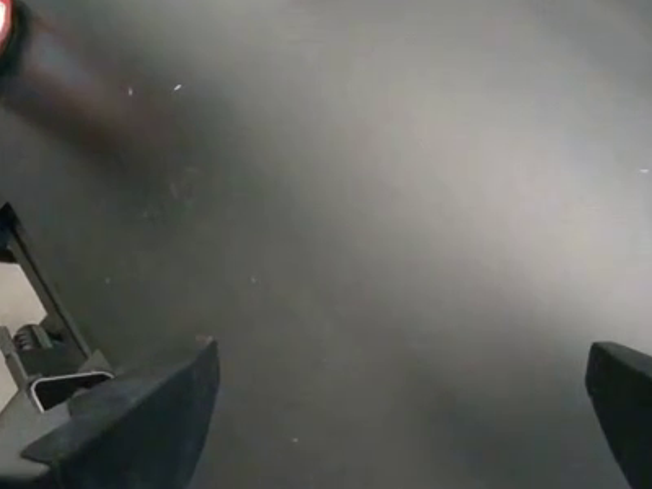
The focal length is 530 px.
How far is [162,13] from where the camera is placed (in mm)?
295

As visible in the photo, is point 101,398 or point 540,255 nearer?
point 101,398

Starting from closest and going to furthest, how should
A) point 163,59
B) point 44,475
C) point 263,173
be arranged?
point 44,475 → point 263,173 → point 163,59

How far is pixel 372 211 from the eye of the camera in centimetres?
22.8

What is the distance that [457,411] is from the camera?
0.199 meters

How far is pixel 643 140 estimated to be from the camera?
0.628 feet

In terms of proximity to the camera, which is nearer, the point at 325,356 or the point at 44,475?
the point at 44,475

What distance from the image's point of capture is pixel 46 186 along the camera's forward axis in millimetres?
306

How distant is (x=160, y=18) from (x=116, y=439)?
27.6 centimetres

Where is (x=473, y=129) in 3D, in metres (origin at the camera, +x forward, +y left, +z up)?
(0.217, -0.061, 0.047)

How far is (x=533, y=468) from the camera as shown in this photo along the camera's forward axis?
18.6 cm

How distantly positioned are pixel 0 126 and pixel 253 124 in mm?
176

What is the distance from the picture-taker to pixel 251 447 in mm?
230

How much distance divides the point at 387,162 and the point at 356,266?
47 millimetres

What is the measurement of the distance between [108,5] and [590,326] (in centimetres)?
30.3

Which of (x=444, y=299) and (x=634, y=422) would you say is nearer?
(x=634, y=422)

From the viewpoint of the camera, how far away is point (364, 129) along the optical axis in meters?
0.236

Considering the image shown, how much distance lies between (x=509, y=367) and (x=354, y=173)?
104mm

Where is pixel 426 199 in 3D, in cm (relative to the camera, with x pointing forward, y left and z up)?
(21.9, -4.2, 1.9)

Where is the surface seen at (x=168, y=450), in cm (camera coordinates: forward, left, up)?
(8.5, 2.5, -3.3)

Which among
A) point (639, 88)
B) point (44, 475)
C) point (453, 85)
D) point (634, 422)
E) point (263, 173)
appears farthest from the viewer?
point (263, 173)

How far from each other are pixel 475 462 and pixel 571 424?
0.038 metres

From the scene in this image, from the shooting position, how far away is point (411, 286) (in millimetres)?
215
